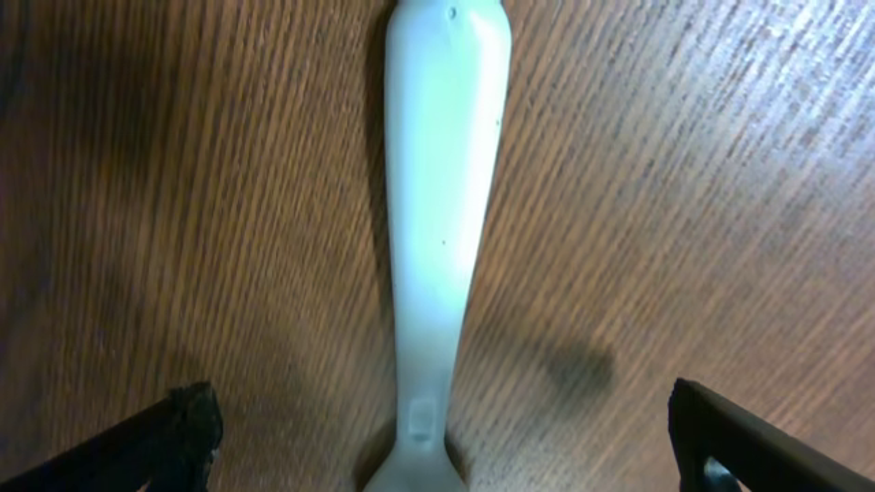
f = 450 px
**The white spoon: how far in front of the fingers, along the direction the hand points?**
1.1cm.

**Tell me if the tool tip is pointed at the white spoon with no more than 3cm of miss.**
No.

